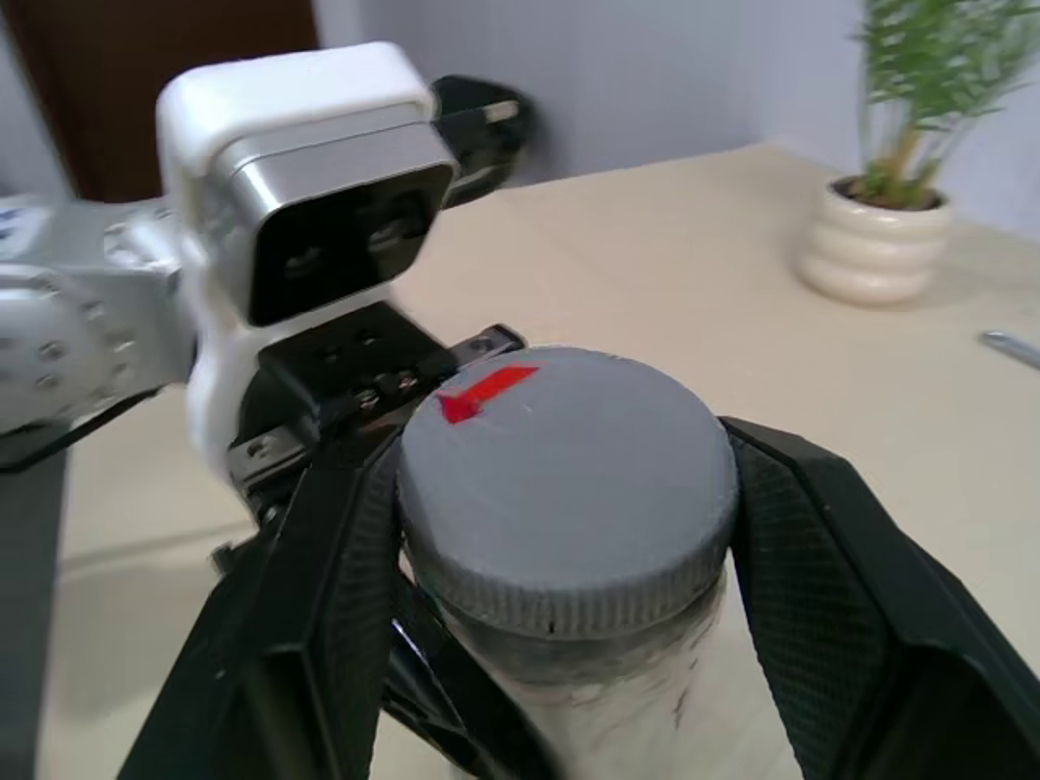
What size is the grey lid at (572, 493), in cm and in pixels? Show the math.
Actual size ≈ 4.5 cm
Edge pixels: (400, 493), (736, 493)
Size in the image = 736 − 400 = 336 px
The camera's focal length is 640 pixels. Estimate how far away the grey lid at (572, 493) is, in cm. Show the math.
Distance from the camera = focal length × actual size ÷ size in the image = 640 × 4.5 ÷ 336 = 8.6 cm
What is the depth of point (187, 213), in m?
0.12
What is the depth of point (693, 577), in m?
0.08
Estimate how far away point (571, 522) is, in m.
0.08
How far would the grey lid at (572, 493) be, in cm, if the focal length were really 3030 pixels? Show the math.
Distance from the camera = focal length × actual size ÷ size in the image = 3030 × 4.5 ÷ 336 = 40.6 cm
